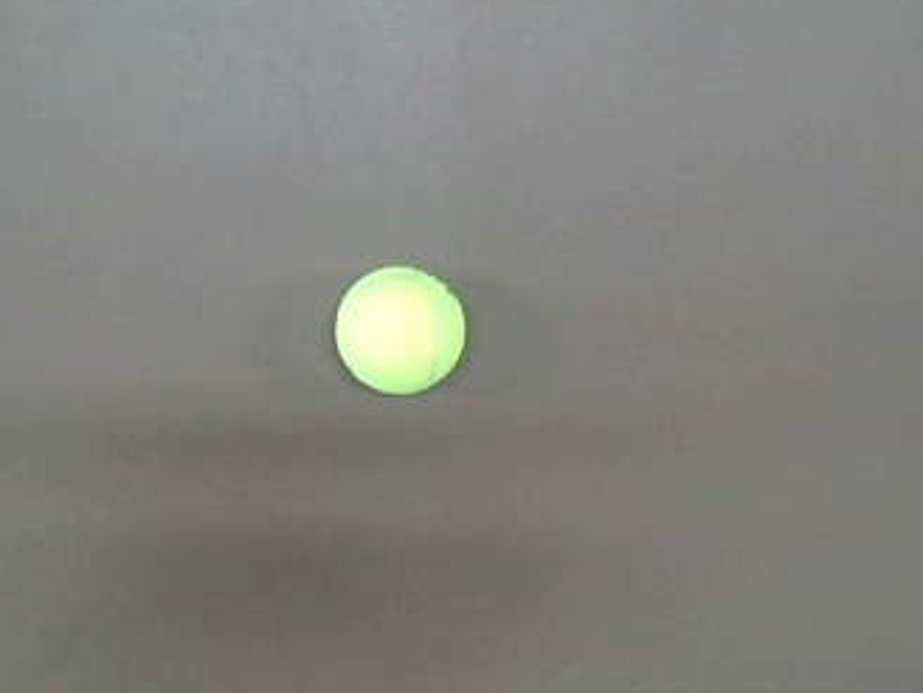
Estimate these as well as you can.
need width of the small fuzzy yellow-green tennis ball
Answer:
6.5 cm
